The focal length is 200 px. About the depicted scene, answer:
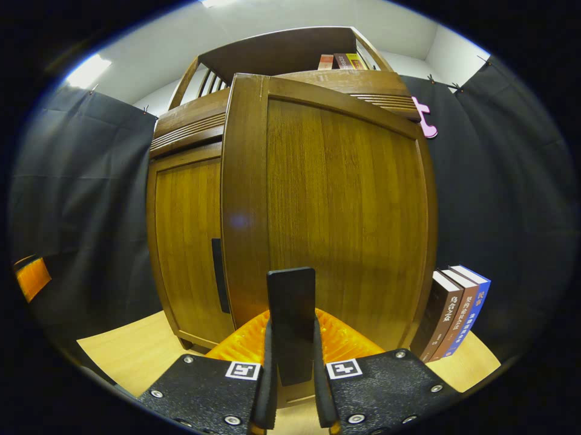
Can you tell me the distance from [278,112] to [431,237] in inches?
10.95

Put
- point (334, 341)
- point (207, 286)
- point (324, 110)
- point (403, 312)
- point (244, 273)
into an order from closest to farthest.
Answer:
point (334, 341) → point (244, 273) → point (324, 110) → point (403, 312) → point (207, 286)

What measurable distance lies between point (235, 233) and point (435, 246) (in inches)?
11.19

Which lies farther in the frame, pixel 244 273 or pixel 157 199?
pixel 157 199

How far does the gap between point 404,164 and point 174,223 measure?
0.424 metres

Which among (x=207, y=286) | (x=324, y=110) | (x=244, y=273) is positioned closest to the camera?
(x=244, y=273)

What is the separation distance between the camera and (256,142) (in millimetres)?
159

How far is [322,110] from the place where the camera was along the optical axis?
0.186 meters

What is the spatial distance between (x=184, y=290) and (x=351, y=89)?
22.23 inches

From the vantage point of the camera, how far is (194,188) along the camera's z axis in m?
0.336

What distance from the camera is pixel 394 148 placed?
0.713 ft

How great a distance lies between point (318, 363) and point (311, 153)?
19.3 cm

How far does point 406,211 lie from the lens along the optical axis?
224mm

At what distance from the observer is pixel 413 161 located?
8.97 inches

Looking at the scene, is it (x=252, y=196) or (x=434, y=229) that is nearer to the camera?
(x=252, y=196)

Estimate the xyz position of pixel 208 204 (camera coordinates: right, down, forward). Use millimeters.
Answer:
(-149, -27, 330)

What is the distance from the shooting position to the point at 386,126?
0.697 ft

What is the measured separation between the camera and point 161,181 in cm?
35.4

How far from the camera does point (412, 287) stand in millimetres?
233

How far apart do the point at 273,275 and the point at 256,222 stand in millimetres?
59

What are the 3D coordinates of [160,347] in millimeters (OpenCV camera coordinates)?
(-423, 481, 378)

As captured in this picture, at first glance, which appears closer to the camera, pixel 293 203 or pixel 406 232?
pixel 293 203

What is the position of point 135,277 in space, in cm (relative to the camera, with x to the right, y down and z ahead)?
(-85.3, 36.8, 76.6)
